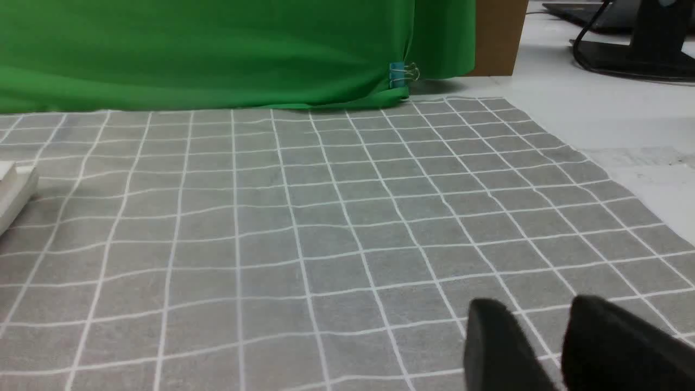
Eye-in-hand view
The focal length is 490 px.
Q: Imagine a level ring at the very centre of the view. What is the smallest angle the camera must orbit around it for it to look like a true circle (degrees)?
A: 59°
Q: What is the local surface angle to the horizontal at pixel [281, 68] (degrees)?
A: 87°
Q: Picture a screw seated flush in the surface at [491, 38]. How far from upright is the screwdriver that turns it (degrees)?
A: 89°
